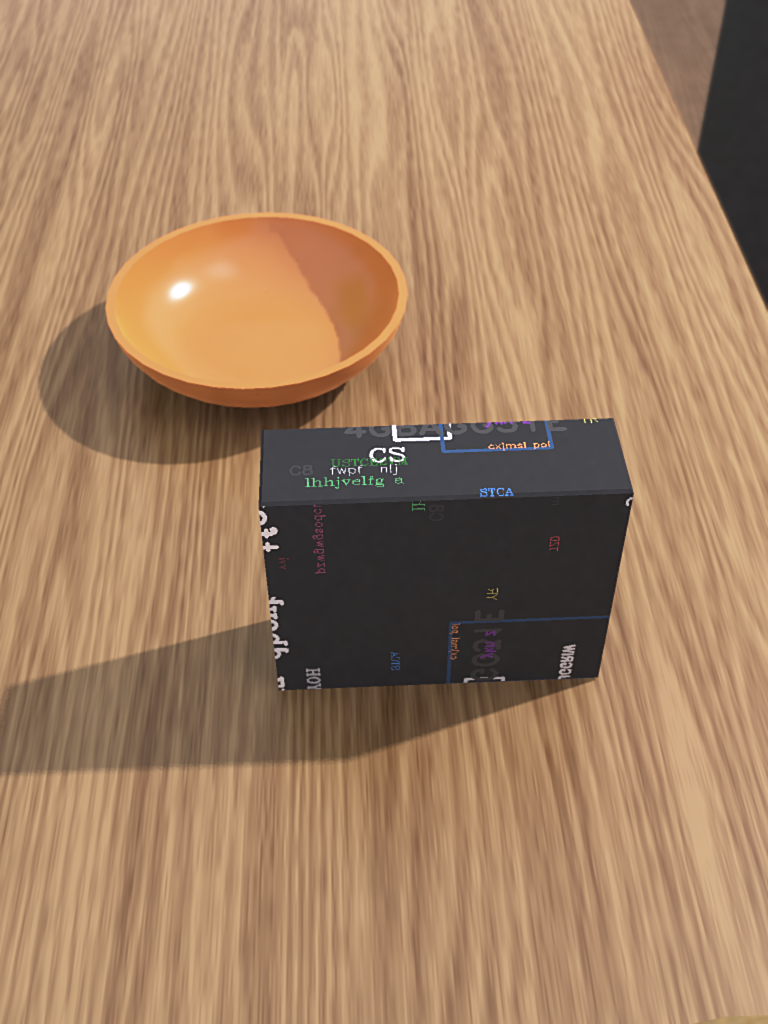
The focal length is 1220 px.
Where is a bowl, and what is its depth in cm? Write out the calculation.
Location: (257, 308)
Endpoints: (106, 310), (404, 310)
Size in the image = 404 - 106 = 298 px
True size ≈ 10.4 cm
Distance = focal length * true size / size in the image = 1220 * 10.4 / 298 = 42.6 cm
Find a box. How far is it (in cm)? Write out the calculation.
Location: (442, 551)
Endpoints: (264, 560), (622, 548)
Size in the image = sqrt((622 - 264)^2 + (560 - 548)^2) = 358 px
True size ≈ 9.0 cm
Distance = focal length * true size / size in the image = 1220 * 9.0 / 358 = 30.7 cm
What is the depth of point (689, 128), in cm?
199.0
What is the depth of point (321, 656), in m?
0.333
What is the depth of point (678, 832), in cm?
31.2
